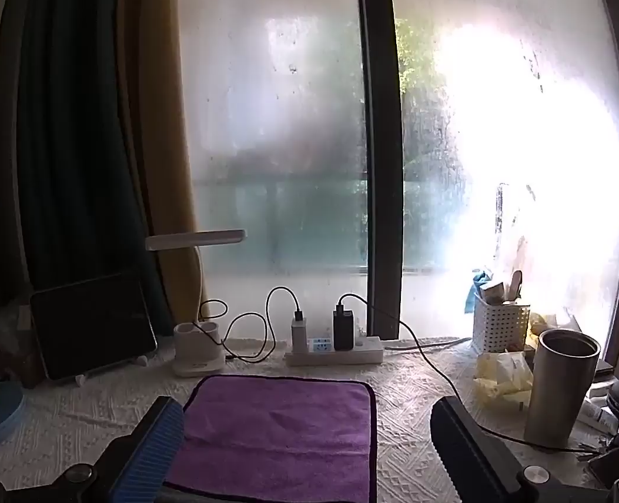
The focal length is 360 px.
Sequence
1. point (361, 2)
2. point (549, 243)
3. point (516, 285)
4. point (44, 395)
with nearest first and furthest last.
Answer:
point (44, 395) < point (516, 285) < point (361, 2) < point (549, 243)

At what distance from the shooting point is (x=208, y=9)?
759 mm

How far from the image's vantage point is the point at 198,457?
40.0 centimetres

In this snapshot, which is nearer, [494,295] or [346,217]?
[494,295]

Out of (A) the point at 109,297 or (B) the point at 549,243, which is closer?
(A) the point at 109,297

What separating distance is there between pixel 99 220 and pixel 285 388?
1.806 ft

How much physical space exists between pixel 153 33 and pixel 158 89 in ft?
0.425

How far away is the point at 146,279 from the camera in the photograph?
2.366 ft

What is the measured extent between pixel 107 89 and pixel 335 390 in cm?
71.4

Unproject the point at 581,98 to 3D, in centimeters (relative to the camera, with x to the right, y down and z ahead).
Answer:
(73.7, -45.4, 72.6)

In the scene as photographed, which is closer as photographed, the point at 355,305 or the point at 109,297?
the point at 109,297

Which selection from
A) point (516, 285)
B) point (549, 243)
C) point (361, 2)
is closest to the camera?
point (516, 285)

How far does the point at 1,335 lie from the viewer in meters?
0.504

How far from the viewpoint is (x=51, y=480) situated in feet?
1.022

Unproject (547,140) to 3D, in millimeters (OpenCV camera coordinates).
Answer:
(608, -309, 762)

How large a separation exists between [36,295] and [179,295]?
1.038 ft

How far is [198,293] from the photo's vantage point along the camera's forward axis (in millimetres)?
736

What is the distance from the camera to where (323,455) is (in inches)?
16.07

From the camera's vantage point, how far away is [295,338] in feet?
2.178

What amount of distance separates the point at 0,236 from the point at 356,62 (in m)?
0.919

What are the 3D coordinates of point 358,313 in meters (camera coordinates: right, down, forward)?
(0.123, 0.154, 0.902)

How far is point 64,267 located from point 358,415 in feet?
2.418

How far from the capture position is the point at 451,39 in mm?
729
